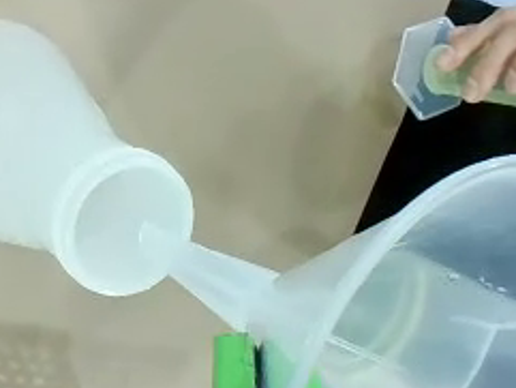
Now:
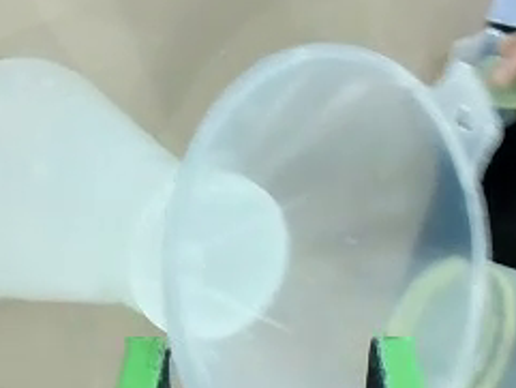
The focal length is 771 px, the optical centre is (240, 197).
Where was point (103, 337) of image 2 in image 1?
[56, 271]
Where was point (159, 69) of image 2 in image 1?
[118, 31]
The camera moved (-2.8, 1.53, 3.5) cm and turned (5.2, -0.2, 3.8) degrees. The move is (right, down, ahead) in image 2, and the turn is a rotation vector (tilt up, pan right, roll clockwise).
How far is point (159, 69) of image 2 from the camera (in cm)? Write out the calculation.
Match in image 1: (118, 31)
Lens distortion: small
Corrected for the turn = (118, 31) rotated by (-5.2, 0.2, -3.8) degrees = (114, 111)
Shift in x = 114 - 159 = -45 px
Pixels from centre = 114 - 240 = -126 px
Depth = (focal length × move right - pixels from centre × move ahead) / shift = (771 × (-2.8) - (-126) × 3.5) / (-45) = (-2158.8 - (-441)) / (-45) = -1717.8 / (-45) = 38.2 cm
